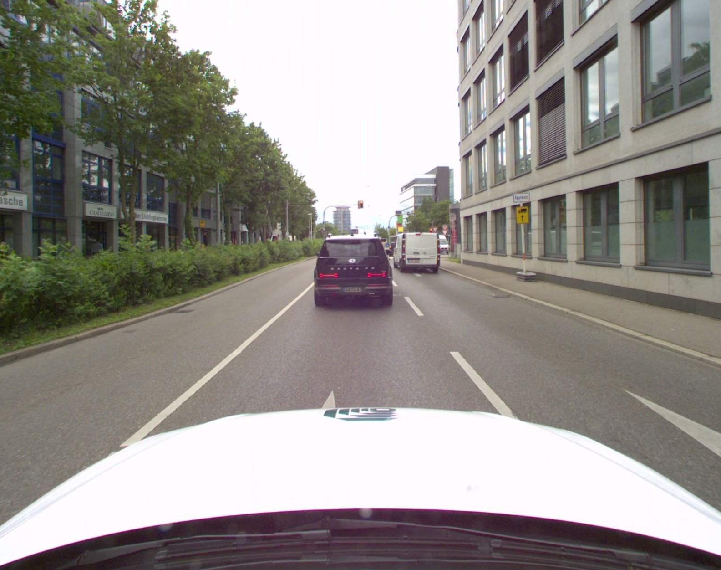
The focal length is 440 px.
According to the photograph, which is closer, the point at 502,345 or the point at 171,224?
the point at 502,345

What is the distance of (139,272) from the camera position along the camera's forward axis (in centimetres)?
1043

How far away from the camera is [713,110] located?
763cm

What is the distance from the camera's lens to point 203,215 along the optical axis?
43.3 meters

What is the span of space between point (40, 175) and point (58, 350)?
21.7 m

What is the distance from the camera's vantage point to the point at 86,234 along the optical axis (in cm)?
2859

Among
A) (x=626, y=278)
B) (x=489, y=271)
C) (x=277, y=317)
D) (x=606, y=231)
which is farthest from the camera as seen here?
(x=489, y=271)

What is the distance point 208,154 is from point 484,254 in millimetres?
19166

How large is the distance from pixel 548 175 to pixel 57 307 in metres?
14.0

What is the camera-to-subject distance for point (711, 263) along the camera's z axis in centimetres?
798

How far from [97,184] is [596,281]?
28250mm

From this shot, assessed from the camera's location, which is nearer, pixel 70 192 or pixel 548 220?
pixel 548 220

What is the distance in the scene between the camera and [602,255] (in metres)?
11.9

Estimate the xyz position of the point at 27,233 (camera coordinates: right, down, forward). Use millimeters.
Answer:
(-15343, -2379, 19935)

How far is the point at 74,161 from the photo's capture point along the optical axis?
2304 centimetres

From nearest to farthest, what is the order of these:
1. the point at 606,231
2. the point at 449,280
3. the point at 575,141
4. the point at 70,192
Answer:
the point at 606,231 < the point at 575,141 < the point at 449,280 < the point at 70,192

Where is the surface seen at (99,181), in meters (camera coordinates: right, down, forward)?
(-16.44, -6.47, 27.09)

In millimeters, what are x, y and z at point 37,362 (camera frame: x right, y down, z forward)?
(-4620, 1065, 6390)

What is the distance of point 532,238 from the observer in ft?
54.5

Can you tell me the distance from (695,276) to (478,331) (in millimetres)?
4459

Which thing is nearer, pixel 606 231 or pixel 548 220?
pixel 606 231

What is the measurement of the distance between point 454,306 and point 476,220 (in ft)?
46.2

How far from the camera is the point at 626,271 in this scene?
10.5 meters
